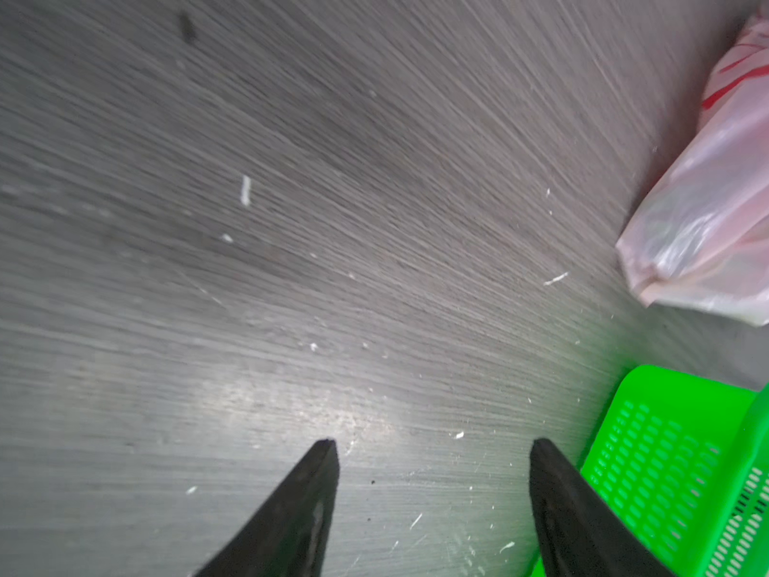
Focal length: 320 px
Moving sideways at a steady speed, the plastic bag at (756, 221) would exit the picture quickest by heading which way, left or right?
=> right
Should a rope on the plastic bag at (756, 221) be pulled leftwards to centre it in the frame?
=> yes
